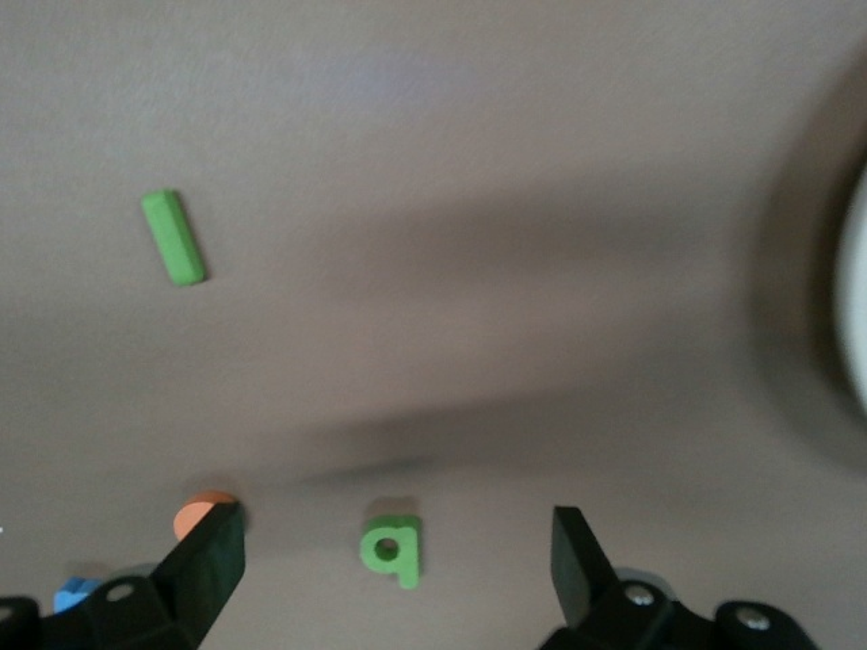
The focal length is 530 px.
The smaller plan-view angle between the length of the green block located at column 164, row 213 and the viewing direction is 11°.
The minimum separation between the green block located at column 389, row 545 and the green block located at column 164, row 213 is 115 millimeters.
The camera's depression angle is 74°.
